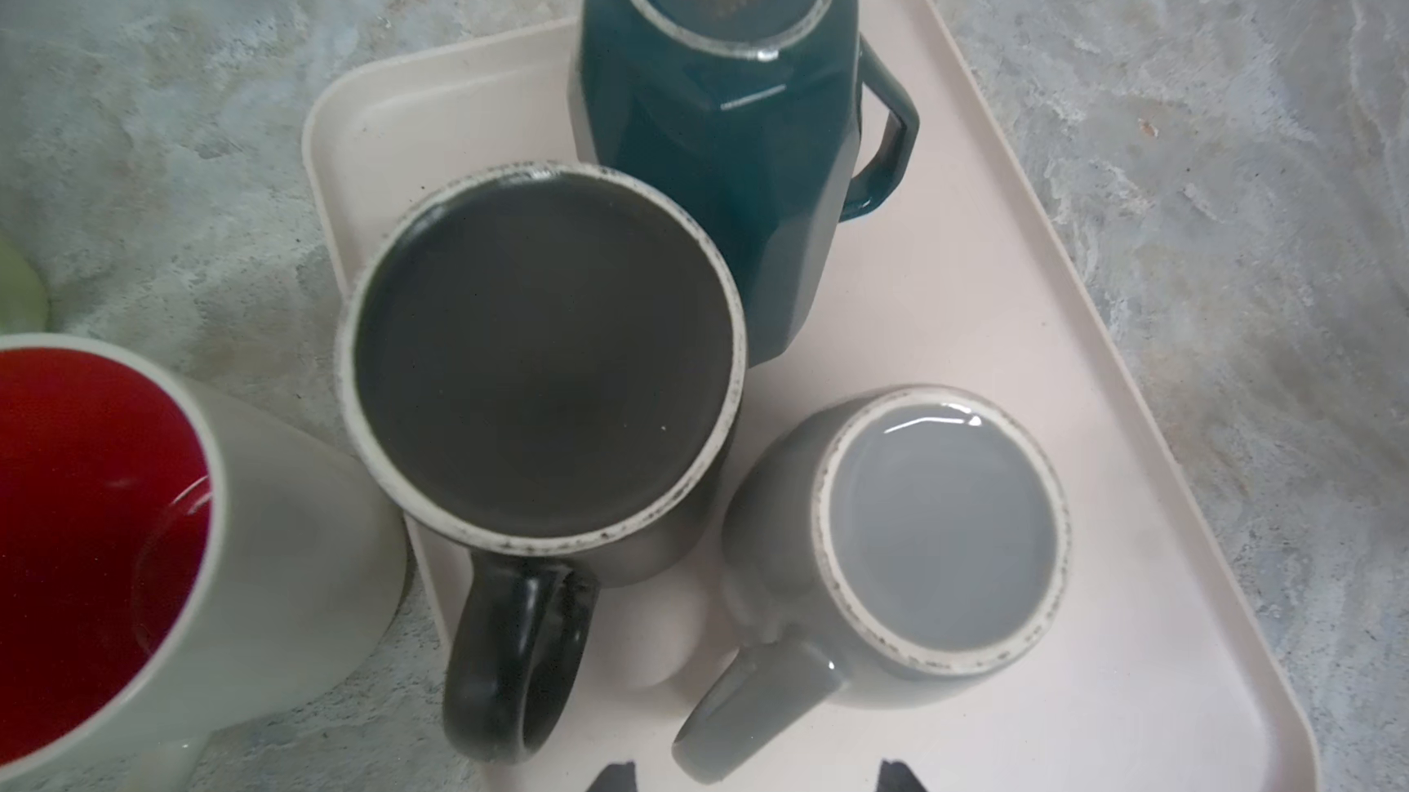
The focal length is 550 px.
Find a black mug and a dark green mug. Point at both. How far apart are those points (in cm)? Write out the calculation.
Black mug: at (541, 340), depth ≈ 10.8 cm
Dark green mug: at (726, 62), depth ≈ 10.9 cm
Difference across the image ≈ 6.4 cm
Depth difference = 10.9 - 10.8 = 0.1 cm
Distance = √(difference across the image² + depth difference²) = √(6.4² + 0.1²) = 6.4 cm
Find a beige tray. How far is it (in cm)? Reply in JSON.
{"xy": [1118, 769], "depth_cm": 19.7}
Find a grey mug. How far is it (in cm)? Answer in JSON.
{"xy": [895, 521], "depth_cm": 9.8}
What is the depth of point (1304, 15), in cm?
29.0
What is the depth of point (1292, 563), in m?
0.22
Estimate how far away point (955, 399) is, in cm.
10.3
